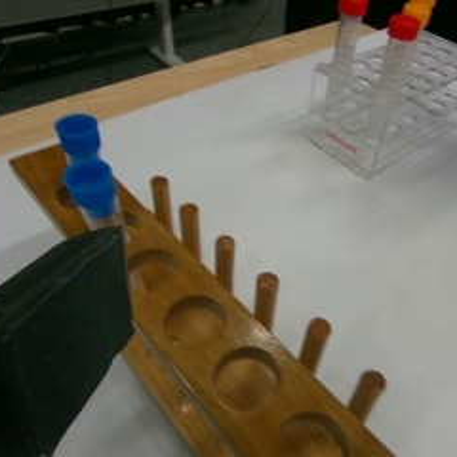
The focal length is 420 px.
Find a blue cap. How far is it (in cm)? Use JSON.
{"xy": [75, 128], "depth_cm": 16.7}
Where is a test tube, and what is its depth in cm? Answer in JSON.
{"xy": [353, 21], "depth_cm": 31.1}
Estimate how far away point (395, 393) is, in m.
0.228
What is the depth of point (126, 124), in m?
0.385
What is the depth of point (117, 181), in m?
0.201
